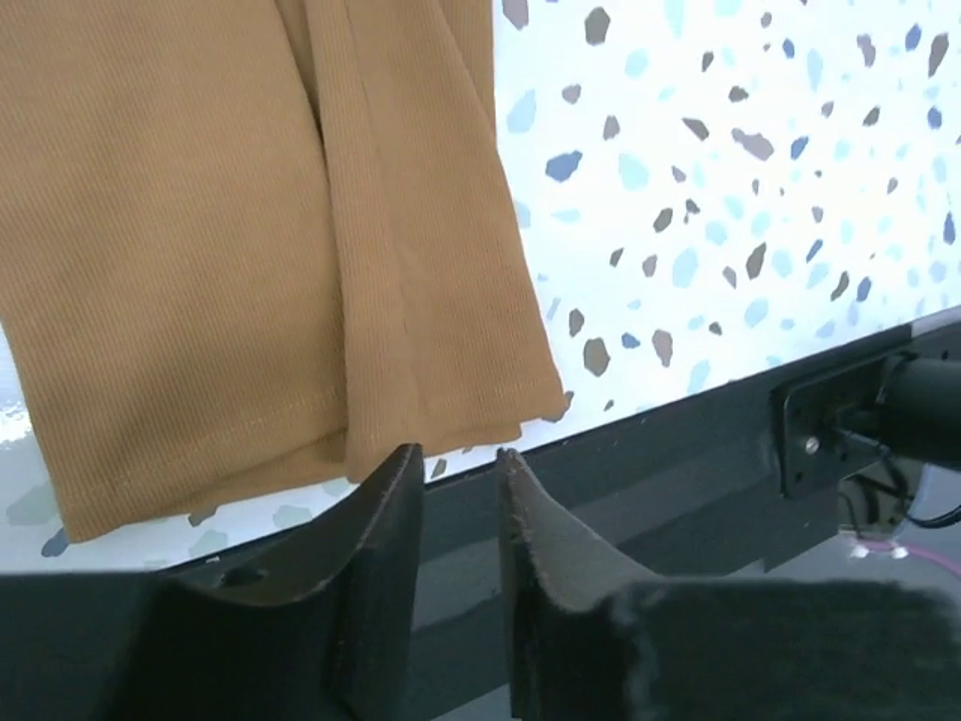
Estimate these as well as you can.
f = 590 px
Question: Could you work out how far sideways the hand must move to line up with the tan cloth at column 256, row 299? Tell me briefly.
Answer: Should be 7 centimeters to the left.

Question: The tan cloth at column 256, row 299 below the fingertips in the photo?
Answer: No.

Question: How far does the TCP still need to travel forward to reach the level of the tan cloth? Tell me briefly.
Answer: 7 centimeters in the pointing direction.

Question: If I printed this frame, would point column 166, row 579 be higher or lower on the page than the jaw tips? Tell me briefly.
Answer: Point column 166, row 579 is lower in the frame.

